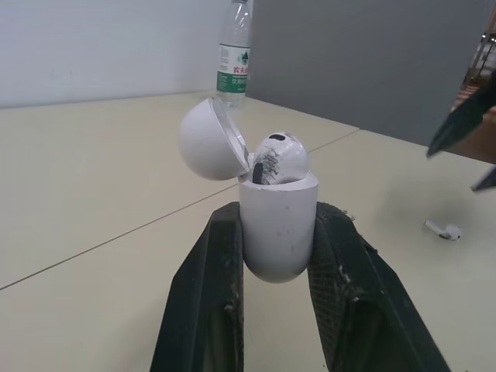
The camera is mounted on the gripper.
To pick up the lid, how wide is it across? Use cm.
1.5cm
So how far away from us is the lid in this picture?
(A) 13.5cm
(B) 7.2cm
B
